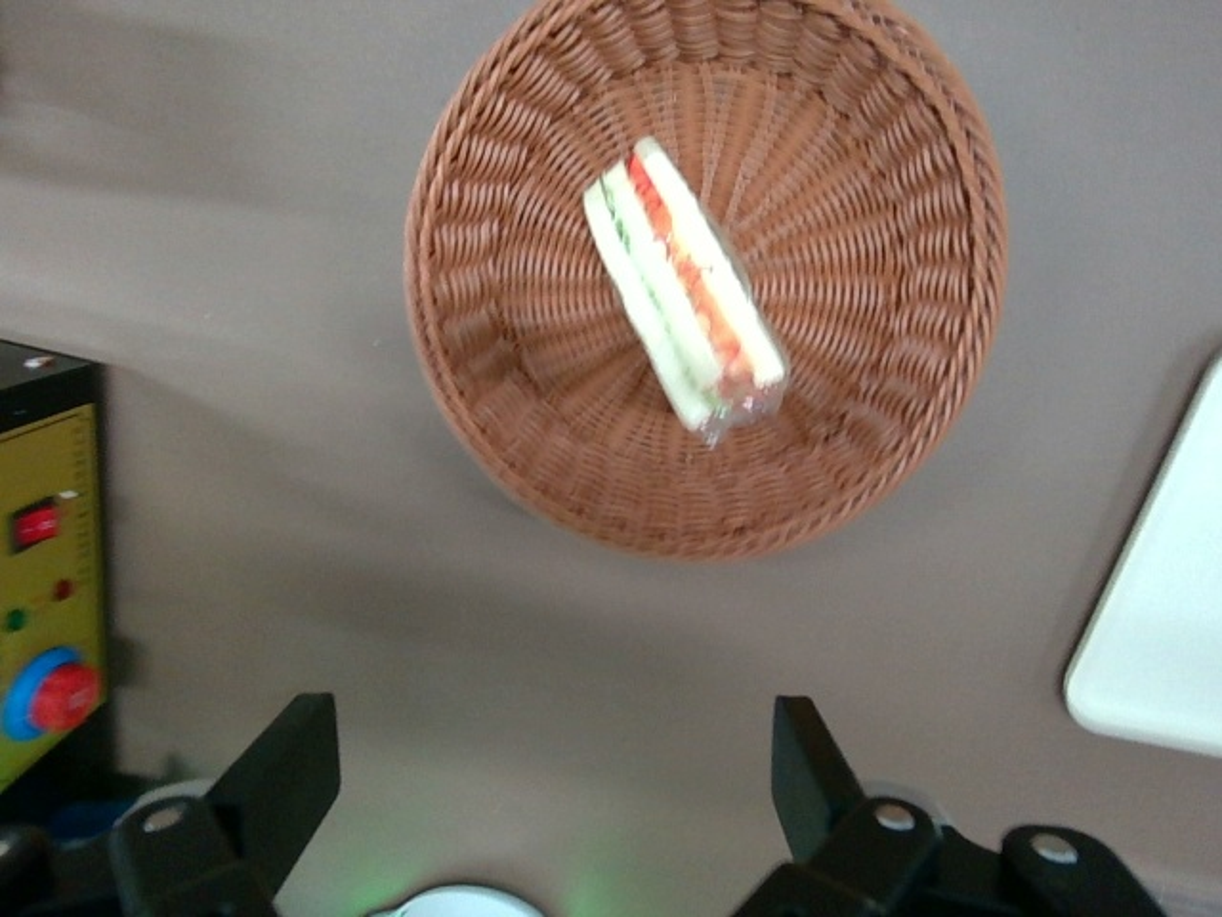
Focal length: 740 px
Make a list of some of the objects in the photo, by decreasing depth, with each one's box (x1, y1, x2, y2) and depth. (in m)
1. white plastic tray: [1065, 359, 1222, 757]; 0.472 m
2. yellow control box: [0, 344, 107, 791]; 0.450 m
3. brown wicker basket: [405, 0, 1006, 560]; 0.377 m
4. wrapped sandwich: [584, 138, 789, 443]; 0.307 m

